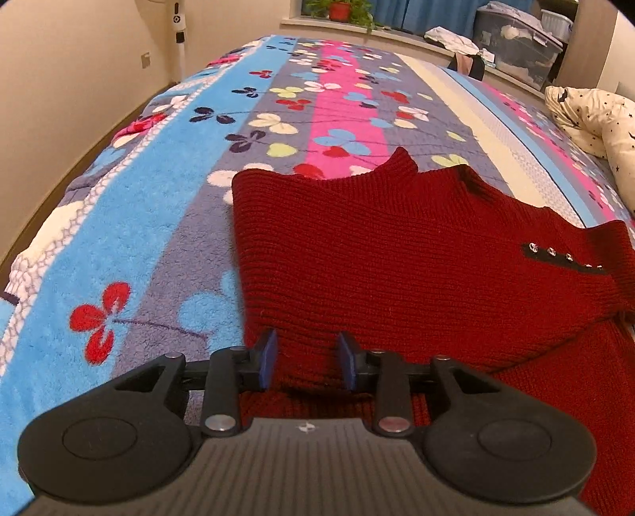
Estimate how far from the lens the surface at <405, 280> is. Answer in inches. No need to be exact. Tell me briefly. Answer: From the lens, the surface at <405, 280> is about 8 inches away.
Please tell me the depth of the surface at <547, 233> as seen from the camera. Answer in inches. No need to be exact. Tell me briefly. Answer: Measured from the camera, the surface at <547, 233> is 12 inches away.
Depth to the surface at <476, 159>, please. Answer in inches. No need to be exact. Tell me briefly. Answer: The camera is separated from the surface at <476, 159> by 16 inches.
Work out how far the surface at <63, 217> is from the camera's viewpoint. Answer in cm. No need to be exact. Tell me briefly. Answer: The camera sees the surface at <63, 217> at a depth of 23 centimeters.
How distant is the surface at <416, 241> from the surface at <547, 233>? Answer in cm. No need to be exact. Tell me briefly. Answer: The real-world distance between the surface at <547, 233> and the surface at <416, 241> is approximately 23 centimeters.
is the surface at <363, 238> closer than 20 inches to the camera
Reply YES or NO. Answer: YES
